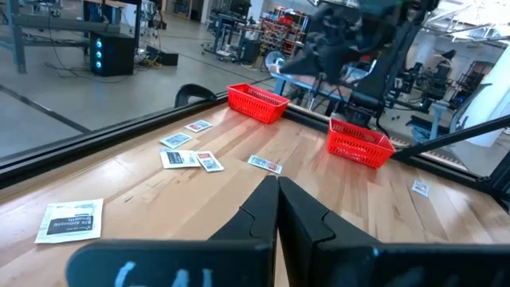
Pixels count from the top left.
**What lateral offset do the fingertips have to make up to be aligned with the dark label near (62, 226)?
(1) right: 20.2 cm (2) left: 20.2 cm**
(2) left: 20.2 cm

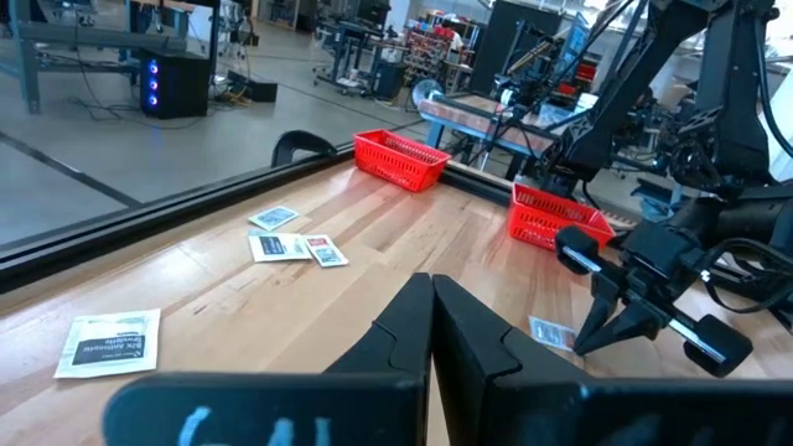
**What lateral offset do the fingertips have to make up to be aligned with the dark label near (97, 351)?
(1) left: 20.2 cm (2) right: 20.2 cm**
(1) left: 20.2 cm

